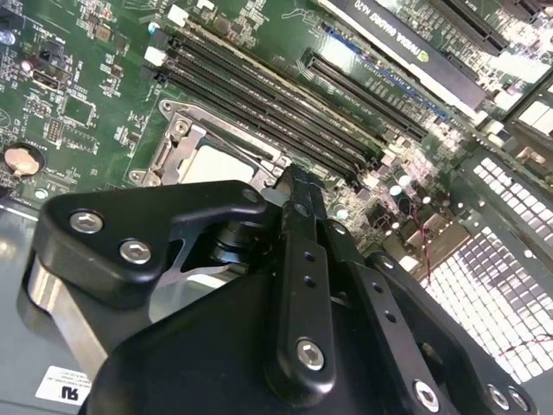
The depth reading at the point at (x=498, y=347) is 18.8 cm.
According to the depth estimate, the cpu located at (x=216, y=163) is 22.2 cm from the camera.
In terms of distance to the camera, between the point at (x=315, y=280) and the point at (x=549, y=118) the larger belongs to the point at (x=549, y=118).
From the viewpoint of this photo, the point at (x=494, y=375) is 8.2 cm away.
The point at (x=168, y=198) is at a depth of 9.0 cm.
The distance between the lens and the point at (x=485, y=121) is 15.9 cm.
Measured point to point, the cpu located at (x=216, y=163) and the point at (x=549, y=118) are 20.6 cm apart.
